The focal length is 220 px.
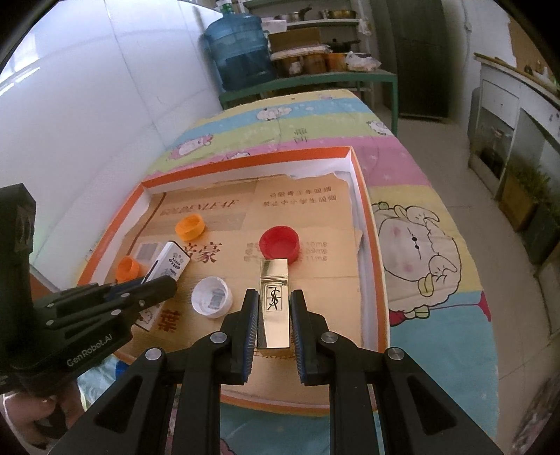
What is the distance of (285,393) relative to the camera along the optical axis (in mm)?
107

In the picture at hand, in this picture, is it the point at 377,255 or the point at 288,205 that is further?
the point at 288,205

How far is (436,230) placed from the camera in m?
0.15

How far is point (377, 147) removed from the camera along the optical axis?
258mm

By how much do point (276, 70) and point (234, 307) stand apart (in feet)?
3.39

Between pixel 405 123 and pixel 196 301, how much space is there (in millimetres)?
1974

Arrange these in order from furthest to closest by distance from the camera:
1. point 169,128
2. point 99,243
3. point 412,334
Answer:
point 169,128
point 99,243
point 412,334

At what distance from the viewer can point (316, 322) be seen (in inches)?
3.44

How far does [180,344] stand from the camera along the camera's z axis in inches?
5.54

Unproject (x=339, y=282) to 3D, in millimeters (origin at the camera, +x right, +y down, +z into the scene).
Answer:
(44, 31, 147)

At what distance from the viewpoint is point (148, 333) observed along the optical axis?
15.0 cm

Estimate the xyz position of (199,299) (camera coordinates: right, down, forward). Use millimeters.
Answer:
(-59, 46, 152)

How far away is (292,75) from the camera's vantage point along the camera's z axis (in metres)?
0.77

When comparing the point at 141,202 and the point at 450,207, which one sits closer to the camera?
the point at 141,202

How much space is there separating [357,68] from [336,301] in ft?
3.30

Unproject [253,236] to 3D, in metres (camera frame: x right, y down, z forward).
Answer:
(-0.021, -0.003, 0.192)

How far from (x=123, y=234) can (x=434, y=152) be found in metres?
1.62

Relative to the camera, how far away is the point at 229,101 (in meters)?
0.85

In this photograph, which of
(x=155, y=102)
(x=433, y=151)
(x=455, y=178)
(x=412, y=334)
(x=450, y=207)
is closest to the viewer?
(x=412, y=334)

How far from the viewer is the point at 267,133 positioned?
1.166ft

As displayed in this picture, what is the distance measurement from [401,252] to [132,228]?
32.4 centimetres

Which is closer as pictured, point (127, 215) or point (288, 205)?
point (288, 205)

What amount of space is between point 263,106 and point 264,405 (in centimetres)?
60.3
